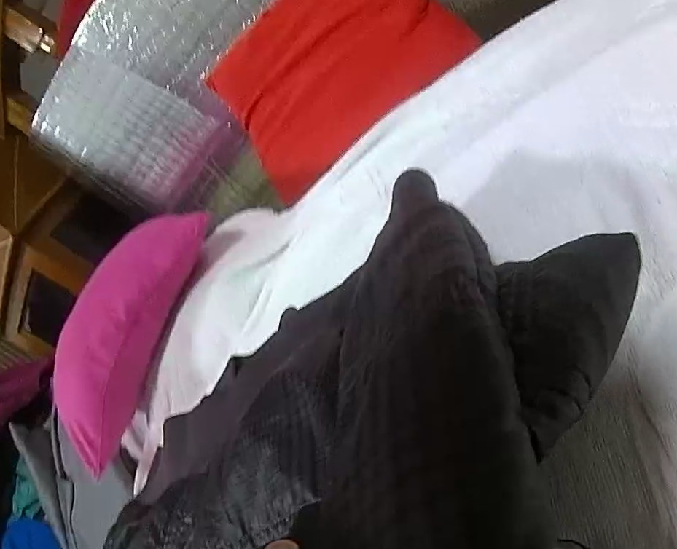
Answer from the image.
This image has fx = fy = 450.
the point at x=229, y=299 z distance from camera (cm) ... 59
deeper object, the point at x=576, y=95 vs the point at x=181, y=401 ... point at x=181, y=401
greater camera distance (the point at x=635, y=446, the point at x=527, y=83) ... point at x=527, y=83
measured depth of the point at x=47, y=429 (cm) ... 81
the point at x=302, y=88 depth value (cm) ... 70
